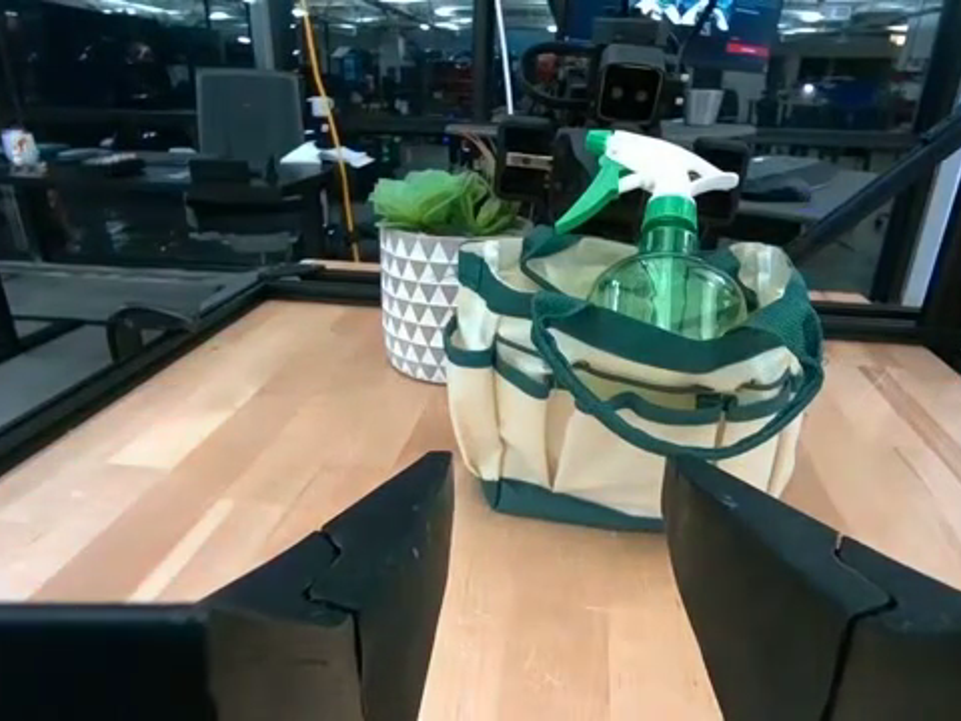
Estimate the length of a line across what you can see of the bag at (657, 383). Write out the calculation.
True size ≈ 18.0 cm
Edge pixels: (446, 369), (813, 395)
Size in the image = sqrt((813 - 446)^2 + (395 - 369)^2) = 368 px
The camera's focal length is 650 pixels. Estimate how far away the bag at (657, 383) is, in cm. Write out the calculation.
Depth = focal length * true size / size in the image = 650 * 18.0 / 368 = 31.8 cm
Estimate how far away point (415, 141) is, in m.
3.33
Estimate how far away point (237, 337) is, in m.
0.63
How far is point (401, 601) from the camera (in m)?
0.07
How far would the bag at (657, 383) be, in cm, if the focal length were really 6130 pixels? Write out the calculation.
Depth = focal length * true size / size in the image = 6130 * 18.0 / 368 = 299.8 cm
